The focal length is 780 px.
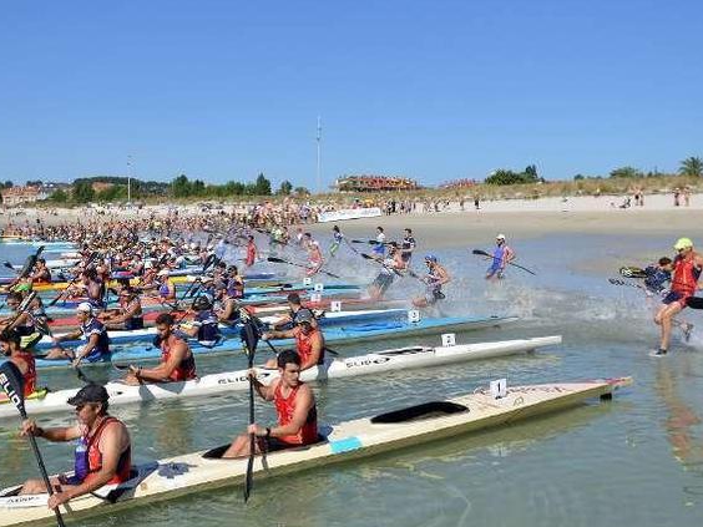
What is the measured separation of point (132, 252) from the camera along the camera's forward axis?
96.0ft

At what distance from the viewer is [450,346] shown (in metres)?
13.1

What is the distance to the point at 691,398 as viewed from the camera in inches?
415

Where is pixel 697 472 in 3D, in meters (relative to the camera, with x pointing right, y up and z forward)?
(3.32, -2.02, 7.97)

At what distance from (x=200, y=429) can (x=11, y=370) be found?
3.35 m

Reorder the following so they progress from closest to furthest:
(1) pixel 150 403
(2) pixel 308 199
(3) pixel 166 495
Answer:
(3) pixel 166 495
(1) pixel 150 403
(2) pixel 308 199

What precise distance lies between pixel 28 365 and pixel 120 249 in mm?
23246

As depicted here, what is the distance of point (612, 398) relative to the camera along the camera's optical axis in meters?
10.5

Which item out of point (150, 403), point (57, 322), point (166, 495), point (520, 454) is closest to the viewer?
point (166, 495)

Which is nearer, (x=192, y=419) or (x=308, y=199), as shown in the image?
(x=192, y=419)

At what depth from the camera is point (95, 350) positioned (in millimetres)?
12175

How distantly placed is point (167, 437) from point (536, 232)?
3067cm

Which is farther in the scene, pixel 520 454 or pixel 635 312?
pixel 635 312

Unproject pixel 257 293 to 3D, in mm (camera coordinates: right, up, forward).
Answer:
(-2400, -763, 19850)

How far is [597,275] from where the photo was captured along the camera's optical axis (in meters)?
22.6

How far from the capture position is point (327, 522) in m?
6.75

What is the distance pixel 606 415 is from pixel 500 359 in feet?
11.8

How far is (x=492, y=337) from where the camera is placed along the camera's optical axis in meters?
15.4

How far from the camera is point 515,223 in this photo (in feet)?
139

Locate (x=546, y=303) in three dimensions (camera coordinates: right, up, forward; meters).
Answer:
(4.48, -0.92, 18.66)

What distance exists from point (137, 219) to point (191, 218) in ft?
34.2

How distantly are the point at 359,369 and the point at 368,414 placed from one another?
1927 millimetres

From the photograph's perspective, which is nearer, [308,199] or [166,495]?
[166,495]
